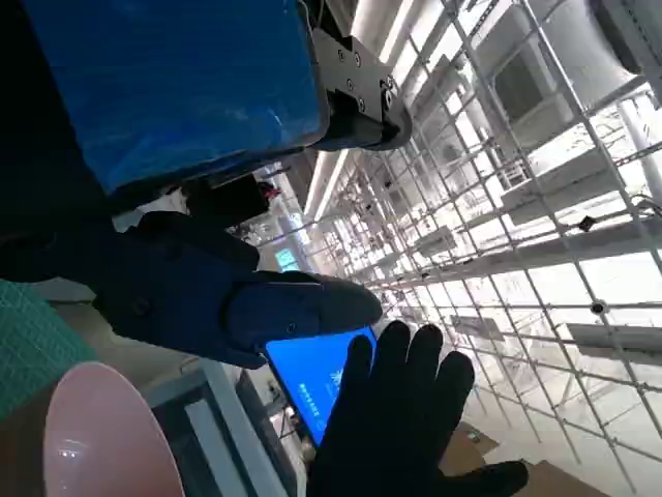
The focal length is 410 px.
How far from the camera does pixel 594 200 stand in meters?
2.96

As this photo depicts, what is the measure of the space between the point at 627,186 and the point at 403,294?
4.16 metres

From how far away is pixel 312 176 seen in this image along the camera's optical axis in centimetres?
552.7

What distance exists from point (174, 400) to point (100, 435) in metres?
0.83

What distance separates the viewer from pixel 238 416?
3.583 ft

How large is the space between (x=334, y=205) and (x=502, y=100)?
311.1 centimetres

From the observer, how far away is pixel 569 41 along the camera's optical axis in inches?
98.90

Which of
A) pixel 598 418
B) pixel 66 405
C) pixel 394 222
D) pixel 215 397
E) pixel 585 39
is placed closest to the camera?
pixel 66 405

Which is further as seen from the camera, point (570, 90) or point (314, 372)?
point (570, 90)

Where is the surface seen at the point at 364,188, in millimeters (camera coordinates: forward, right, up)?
(6191, 533, 945)

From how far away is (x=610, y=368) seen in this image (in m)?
3.53

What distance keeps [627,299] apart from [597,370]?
3.024 feet

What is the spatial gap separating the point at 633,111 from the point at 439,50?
6.120 feet

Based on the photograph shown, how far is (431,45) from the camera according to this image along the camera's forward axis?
146.60 inches

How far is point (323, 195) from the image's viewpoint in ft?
18.82

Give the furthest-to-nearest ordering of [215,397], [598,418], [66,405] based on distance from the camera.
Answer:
[598,418] → [215,397] → [66,405]

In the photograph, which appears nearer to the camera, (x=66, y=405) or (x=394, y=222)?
(x=66, y=405)

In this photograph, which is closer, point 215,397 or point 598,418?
point 215,397

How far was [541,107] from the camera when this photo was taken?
295.4 cm

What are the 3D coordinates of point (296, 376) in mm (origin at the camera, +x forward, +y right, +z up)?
(1150, -94, -355)

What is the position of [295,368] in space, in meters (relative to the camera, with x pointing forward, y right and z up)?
(1.156, -0.098, -0.333)

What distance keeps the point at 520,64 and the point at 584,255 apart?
1.55 meters

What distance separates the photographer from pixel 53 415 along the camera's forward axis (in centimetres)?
30.2
